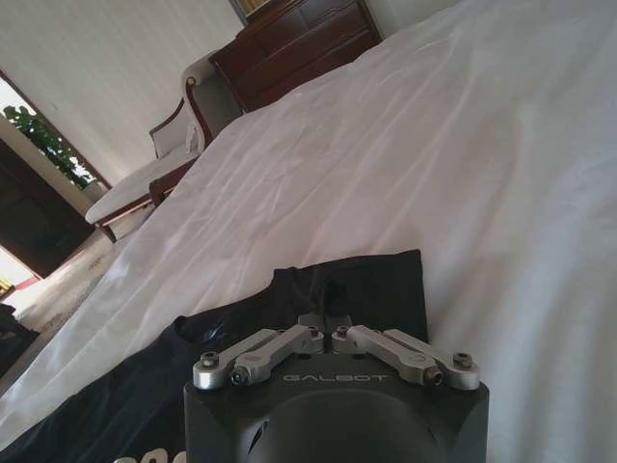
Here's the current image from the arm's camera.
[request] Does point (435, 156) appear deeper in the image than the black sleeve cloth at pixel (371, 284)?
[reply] yes
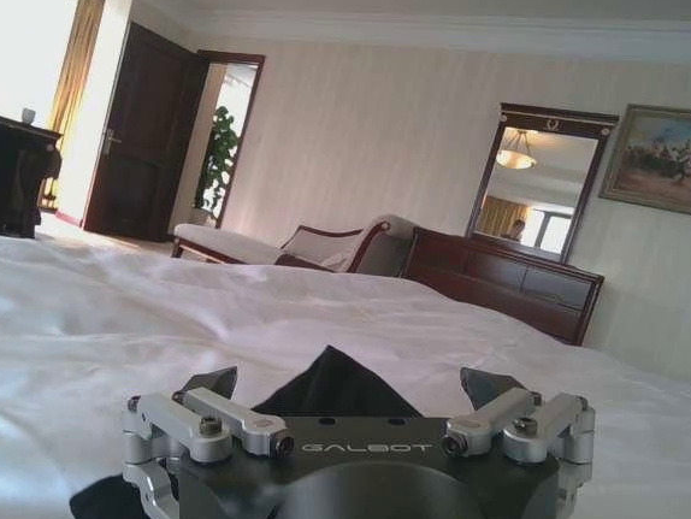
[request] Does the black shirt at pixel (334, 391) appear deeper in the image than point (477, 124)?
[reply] no
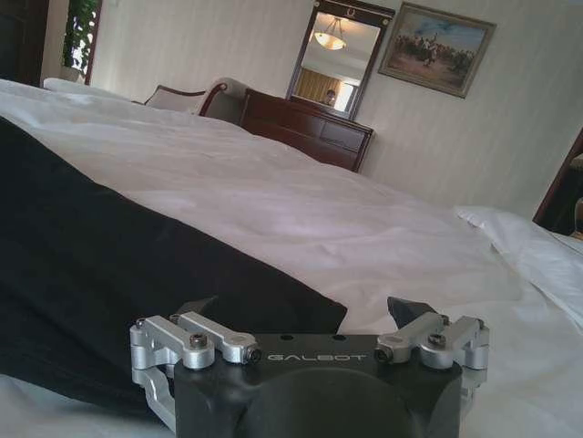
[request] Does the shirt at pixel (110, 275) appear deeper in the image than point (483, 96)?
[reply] no
